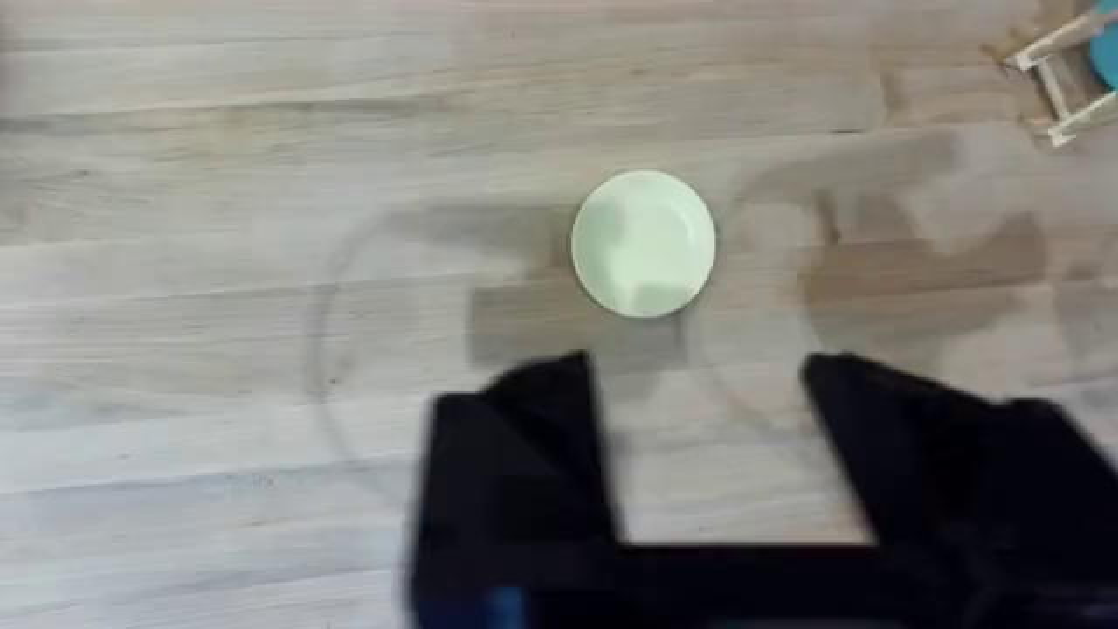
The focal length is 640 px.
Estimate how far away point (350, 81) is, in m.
0.48
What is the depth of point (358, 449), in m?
0.50
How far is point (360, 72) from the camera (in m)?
0.48
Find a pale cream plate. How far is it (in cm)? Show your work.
Location: (641, 235)
Endpoints: (643, 172), (643, 317)
Size in the image = 317 - 172 = 145 px
Actual size ≈ 11.4 cm
Distance = focal length · actual size / size in the image = 640 · 11.4 / 145 = 50.3 cm
